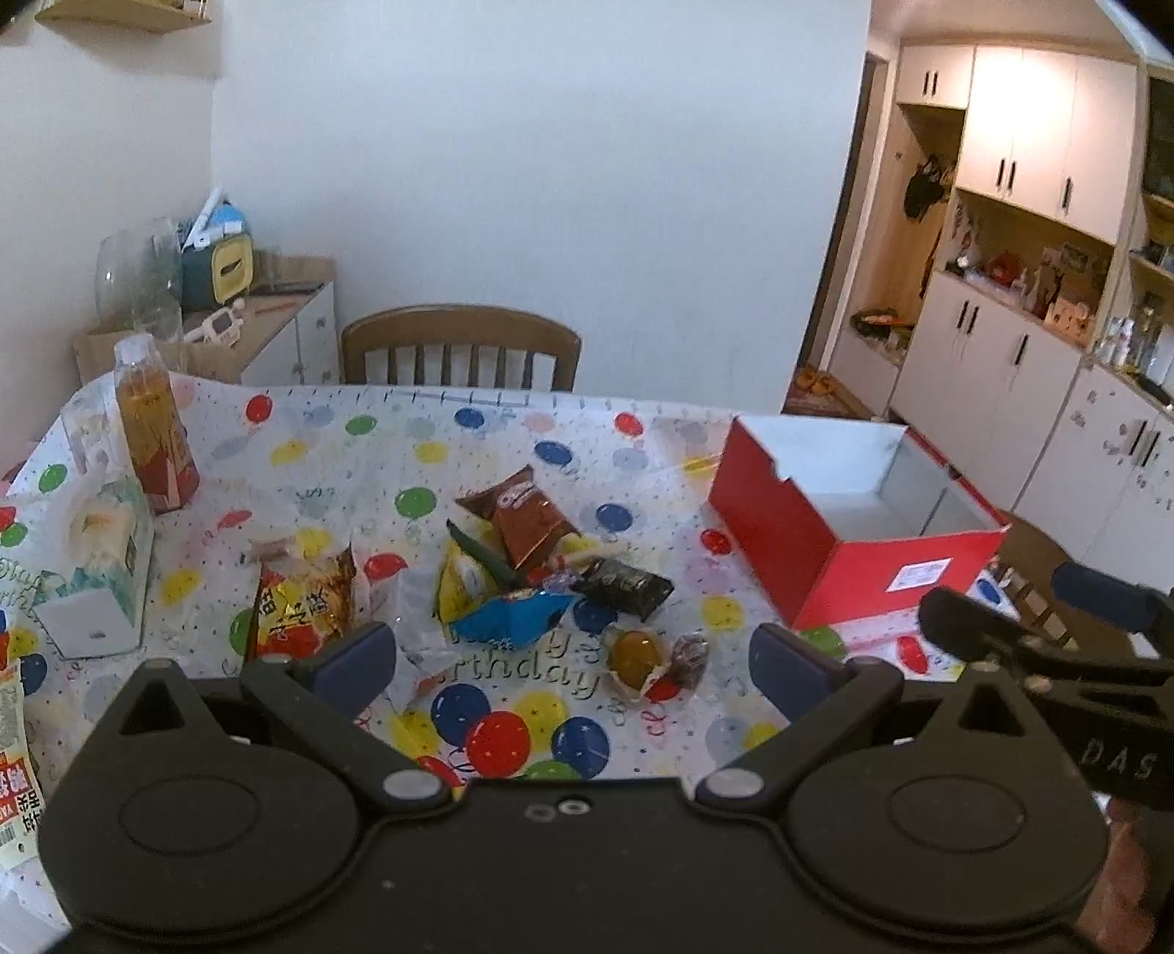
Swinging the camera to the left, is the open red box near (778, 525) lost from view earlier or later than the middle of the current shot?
Earlier
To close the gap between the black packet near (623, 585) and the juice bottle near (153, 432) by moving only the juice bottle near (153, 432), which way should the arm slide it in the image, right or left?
Right
